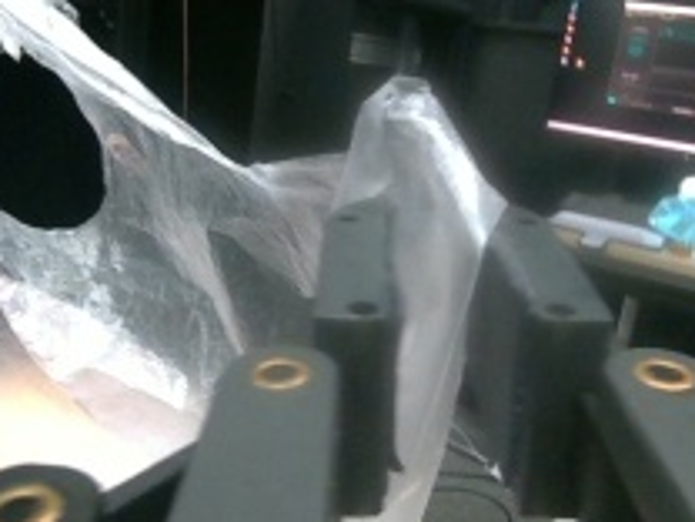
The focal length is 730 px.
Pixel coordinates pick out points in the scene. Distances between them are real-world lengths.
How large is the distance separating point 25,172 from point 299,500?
1606mm

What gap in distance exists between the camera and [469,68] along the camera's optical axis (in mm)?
2029

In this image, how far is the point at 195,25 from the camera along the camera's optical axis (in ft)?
5.027

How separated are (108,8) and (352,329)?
5.077ft

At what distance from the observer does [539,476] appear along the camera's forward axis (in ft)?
0.259

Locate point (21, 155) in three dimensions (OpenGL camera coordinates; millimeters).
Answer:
(-661, 215, -1494)

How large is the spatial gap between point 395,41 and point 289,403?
207.9cm

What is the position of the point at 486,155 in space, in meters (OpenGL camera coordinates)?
(0.395, 0.298, -2.040)

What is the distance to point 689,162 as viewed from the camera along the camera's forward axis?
4.686 feet

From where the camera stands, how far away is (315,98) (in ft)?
5.613

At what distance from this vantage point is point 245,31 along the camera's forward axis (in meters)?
1.491

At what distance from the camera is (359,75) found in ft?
6.716

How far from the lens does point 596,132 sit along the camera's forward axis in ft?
4.933

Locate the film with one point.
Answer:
[419,222]

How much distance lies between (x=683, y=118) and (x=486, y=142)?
26.92 inches

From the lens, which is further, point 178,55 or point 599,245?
point 178,55
